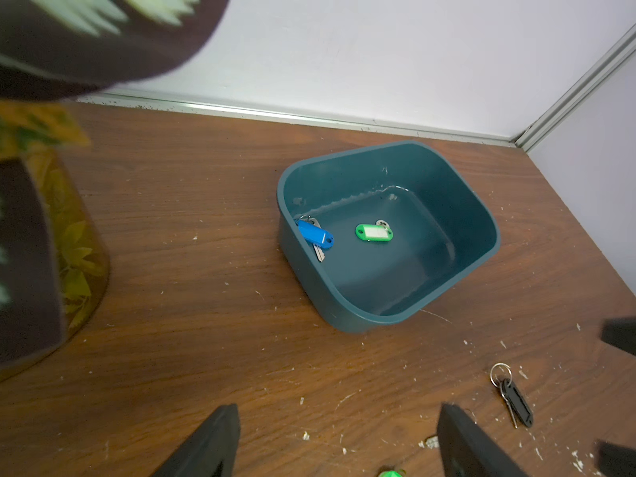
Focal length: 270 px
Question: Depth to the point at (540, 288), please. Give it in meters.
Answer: approximately 0.387 m

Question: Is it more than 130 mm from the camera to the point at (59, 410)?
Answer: yep

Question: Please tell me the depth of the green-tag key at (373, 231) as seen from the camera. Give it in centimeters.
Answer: approximately 32.6 cm

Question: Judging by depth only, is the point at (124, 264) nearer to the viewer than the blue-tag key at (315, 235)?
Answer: yep

